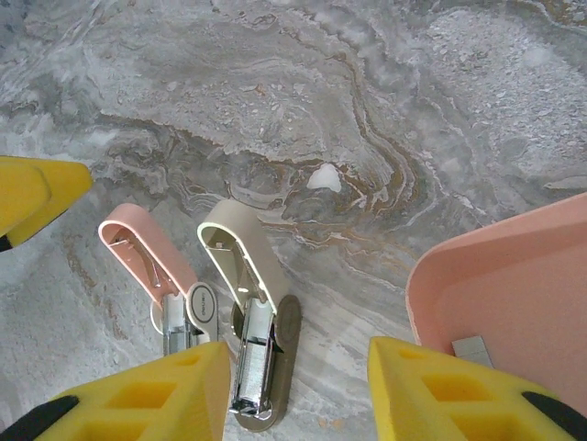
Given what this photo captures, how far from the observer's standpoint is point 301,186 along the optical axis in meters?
0.22

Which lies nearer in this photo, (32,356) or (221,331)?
(221,331)

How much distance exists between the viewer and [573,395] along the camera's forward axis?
0.435ft

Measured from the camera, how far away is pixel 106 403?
0.06 meters

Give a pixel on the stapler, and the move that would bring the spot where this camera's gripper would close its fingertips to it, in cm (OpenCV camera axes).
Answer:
(248,303), offset (-2.4, 0.6, 8.5)

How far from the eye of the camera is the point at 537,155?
169 mm

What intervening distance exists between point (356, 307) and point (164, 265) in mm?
99

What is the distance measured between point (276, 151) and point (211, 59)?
12.3 centimetres

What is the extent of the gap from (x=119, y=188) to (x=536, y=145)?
0.923 ft

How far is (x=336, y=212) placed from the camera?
0.20 m

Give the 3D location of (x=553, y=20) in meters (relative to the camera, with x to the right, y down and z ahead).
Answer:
(0.138, -0.106, 0.189)

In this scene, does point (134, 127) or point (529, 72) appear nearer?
point (529, 72)

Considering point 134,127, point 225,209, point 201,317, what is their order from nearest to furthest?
point 225,209
point 201,317
point 134,127

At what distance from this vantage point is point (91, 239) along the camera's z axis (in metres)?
0.28

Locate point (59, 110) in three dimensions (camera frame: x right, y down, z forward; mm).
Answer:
(-247, -115, 372)

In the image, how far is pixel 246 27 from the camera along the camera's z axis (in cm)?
29.3

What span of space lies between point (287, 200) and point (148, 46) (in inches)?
9.66

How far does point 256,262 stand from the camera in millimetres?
149
